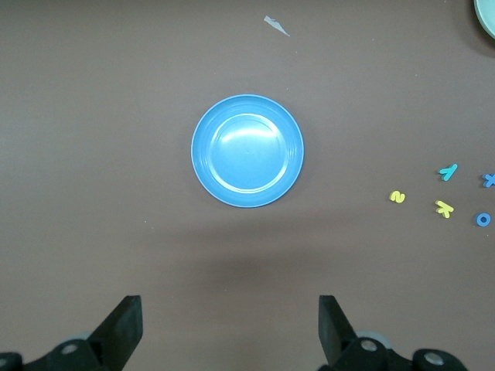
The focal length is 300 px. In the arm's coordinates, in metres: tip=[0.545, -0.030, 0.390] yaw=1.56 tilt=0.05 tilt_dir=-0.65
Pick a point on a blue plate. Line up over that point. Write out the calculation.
Blue plate: pixel (246, 147)
Spot straight below the gripper: (251, 195)
Error right in the image ≈ -0.007 m
Error up in the image ≈ 0.086 m
Image right, in the arm's axes = (cos(yaw), sin(yaw)) = (cos(1.56), sin(1.56)) = (0.011, 1.000)
Image up, in the arm's axes = (-sin(yaw), cos(yaw)) = (-1.000, 0.011)
Move = error right × image right + error up × image up = -0.007 × (0.011, 1.000) + 0.086 × (-1.000, 0.011) = (-0.086, -0.006) m
Target = tip + move = (0.545, -0.030) + (-0.086, -0.006) = (0.459, -0.036) m
Length of the move = √((-0.086)² + (-0.006)²) = 0.086 m
Lined up before the move (within 0.02 m)? 0.086 ≥ 0.02, so no
